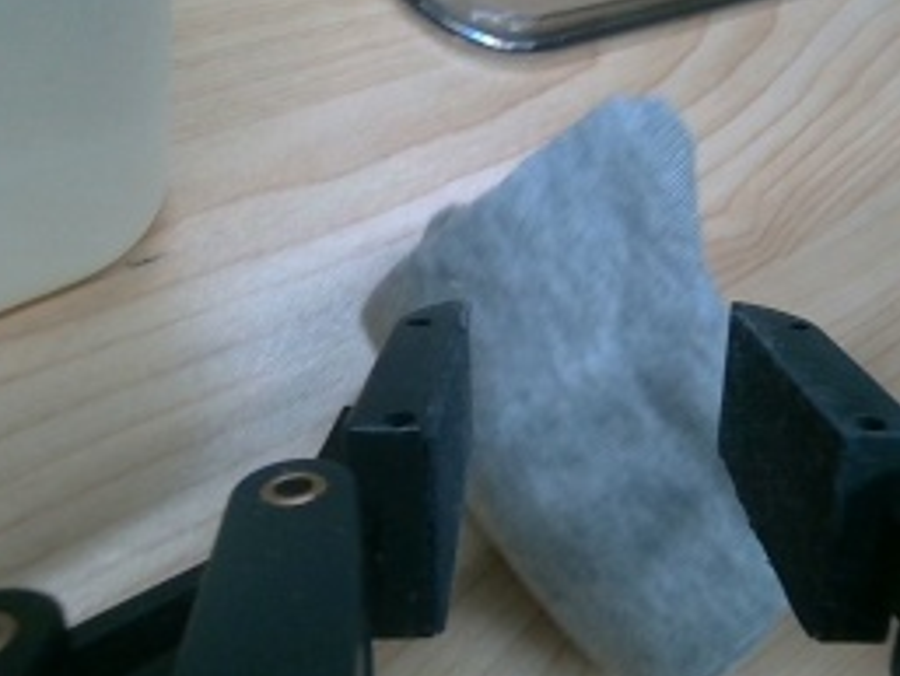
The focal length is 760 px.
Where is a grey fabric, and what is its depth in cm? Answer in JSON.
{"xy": [569, 260], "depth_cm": 10.4}
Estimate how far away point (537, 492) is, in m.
0.103
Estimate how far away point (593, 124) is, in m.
0.110
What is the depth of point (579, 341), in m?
0.103
